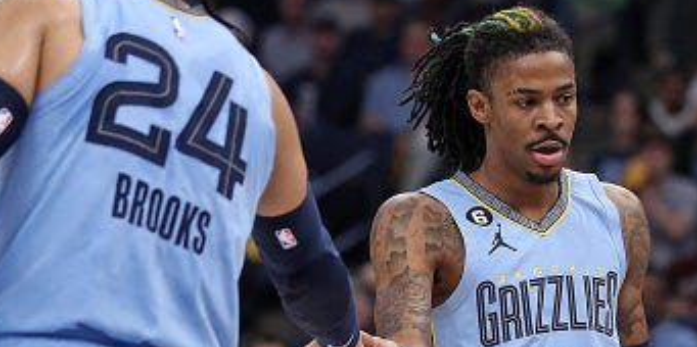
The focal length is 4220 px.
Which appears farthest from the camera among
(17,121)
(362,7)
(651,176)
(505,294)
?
(362,7)

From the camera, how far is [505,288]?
10.9 metres

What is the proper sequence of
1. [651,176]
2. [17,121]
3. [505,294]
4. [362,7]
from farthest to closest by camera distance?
1. [362,7]
2. [651,176]
3. [505,294]
4. [17,121]

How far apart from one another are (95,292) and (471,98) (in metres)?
3.38

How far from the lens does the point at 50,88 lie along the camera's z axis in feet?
26.8

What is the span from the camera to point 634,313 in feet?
37.2

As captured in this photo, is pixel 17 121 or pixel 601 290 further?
pixel 601 290

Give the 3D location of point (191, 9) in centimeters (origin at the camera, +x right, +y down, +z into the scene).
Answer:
(-33, -34, 873)

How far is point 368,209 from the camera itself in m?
28.0

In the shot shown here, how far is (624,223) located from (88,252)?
11.4 feet

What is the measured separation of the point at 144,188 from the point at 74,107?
0.71 ft

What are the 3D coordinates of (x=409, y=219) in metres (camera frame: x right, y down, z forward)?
(0.16, 0.12, 11.04)

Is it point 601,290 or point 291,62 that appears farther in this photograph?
point 291,62

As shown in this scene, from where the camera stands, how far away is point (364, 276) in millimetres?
24840

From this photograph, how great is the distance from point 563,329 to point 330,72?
19.3 m

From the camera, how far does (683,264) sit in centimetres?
2516

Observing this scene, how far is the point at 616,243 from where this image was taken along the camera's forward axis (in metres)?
11.2

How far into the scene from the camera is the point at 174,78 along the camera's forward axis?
8396mm

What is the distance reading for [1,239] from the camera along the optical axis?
27.0 ft

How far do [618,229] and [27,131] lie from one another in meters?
3.43

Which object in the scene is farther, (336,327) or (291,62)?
(291,62)

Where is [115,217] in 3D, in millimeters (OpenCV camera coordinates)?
(-452, 85, 8194)

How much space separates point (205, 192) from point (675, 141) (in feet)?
65.4
